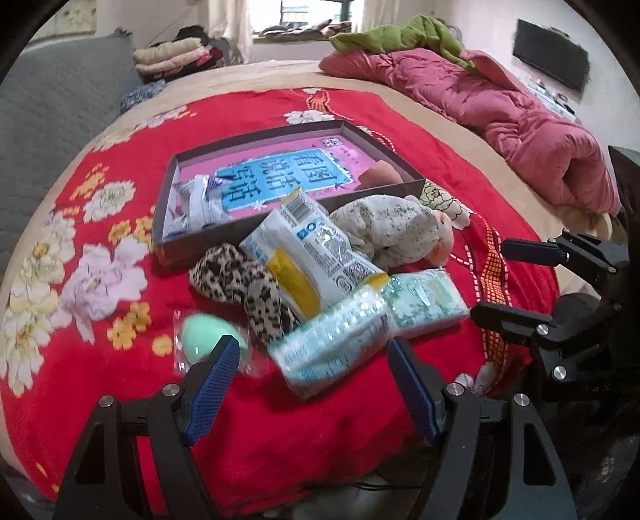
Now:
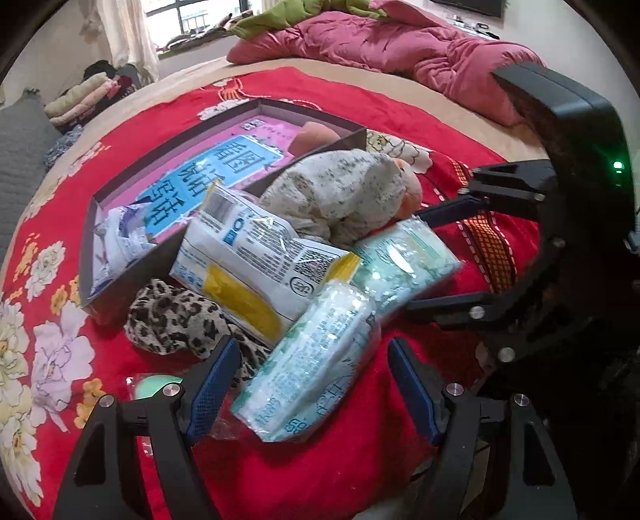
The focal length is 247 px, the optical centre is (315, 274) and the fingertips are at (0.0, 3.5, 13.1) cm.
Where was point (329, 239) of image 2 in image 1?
[372, 259]
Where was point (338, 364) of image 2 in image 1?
[353, 340]
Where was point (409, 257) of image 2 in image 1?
[429, 294]
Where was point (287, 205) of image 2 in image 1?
[349, 225]
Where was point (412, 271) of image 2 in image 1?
[429, 305]
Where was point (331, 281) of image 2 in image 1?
[365, 285]
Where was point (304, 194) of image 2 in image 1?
[364, 221]
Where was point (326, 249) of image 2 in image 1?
[368, 264]
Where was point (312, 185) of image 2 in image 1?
[372, 216]
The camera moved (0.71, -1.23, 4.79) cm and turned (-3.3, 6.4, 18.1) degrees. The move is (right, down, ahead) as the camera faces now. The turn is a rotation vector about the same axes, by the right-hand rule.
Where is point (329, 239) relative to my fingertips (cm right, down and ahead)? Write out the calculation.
In image 1: (372, 259)
Lens distortion: small
Without the rotation = (372, 259) rotated by (3.3, -6.4, -18.1) degrees = (335, 233)
Disparity in x = 335 - 329 = 6 px, too small to triangulate
Depth by eye ≈ 15.3 cm
Right of the camera = (x - centre x) · depth / focal length = (329 - 315) · 15.3 / 247 = 0.9 cm
Down from the camera = (y - centre y) · depth / focal length = (239 - 274) · 15.3 / 247 = -2.2 cm
Offset = (right, down, depth) - fingertips = (0.9, -2.2, 15.3) - (0.0, 3.5, 13.1) = (0.9, -5.7, 2.2) cm
Would closing now pinch that exact spot? no
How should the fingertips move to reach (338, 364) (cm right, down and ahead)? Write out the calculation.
In image 1: (353, 340)
Lens distortion: small
Without the rotation = (353, 340) rotated by (3.3, -6.4, -18.1) degrees = (341, 314)
Disparity in y = 314 - 364 = -50 px
Pixels from centre = 314 - 274 = 40 px
Depth = (focal length · move down - pixels from centre · move ahead) / disparity = (247 · (-1.23) - 40 · 4.79) / (-50) = (-303.81 - 191.6) / (-50) = -495.41 / (-50) = 9.9 cm
Right of the camera ≈ 0.9 cm
Down from the camera ≈ 3.8 cm
Offset = (right, down, depth) - fingertips = (0.9, 3.8, 9.9) - (0.0, 3.5, 13.1) = (0.9, 0.3, -3.2) cm
Would closing now pinch that exact spot? maybe
